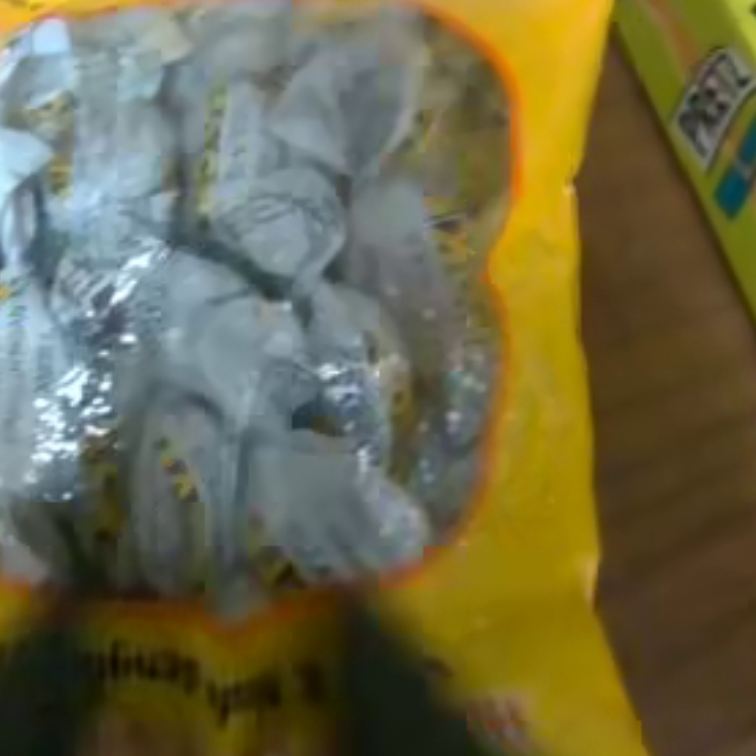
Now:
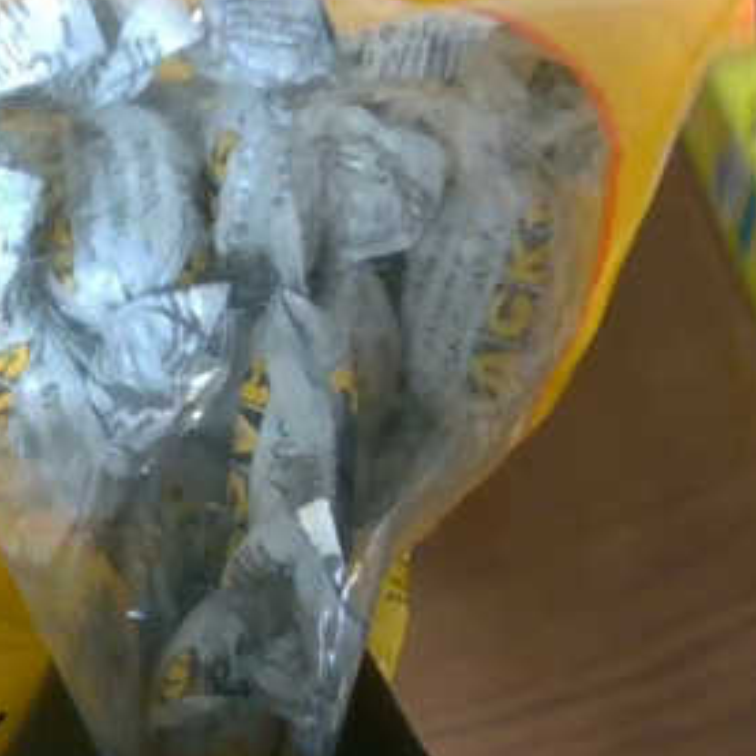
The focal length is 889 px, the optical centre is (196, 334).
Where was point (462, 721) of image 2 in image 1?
out of view
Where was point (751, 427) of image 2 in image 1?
[745, 467]
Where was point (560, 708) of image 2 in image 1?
out of view
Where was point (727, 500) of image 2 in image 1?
[715, 581]
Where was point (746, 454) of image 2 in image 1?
[739, 509]
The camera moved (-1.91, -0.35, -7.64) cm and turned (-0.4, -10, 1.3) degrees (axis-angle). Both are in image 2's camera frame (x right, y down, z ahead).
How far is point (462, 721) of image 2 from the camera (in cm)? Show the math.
Match in image 1: out of view, so can't triangulate
Depth by eye: about 18.0 cm
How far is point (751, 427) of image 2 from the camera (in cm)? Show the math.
Match in image 1: (745, 467)
Lens distortion: small
With the camera's turn undone = (745, 467) rotated by (0.4, 10, -1.3) degrees = (991, 463)
Parallax in x = 991 - 751 = 240 px
Pixels from centre = 991 - 196 = 795 px
Depth = (focal length * move right - pixels from centre * move ahead) / parallax = (889 * (-1.91) - 795 * (-7.64)) / 240 = (-1697.99 - (-6073.8)) / 240 = 4375.81 / 240 = 18.2 cm
